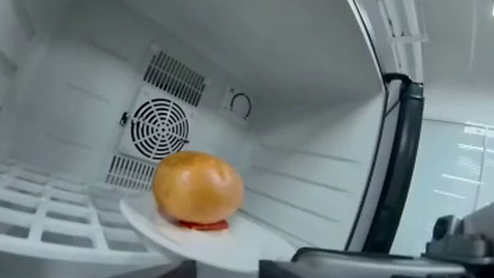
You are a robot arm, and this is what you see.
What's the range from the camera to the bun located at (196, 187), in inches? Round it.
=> Roughly 5 in from the viewpoint.
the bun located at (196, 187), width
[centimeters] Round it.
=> Close to 6 cm.
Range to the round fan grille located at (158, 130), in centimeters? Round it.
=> Somewhere near 27 cm.
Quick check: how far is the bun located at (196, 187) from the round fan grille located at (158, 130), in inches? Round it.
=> I'd say 6 in.
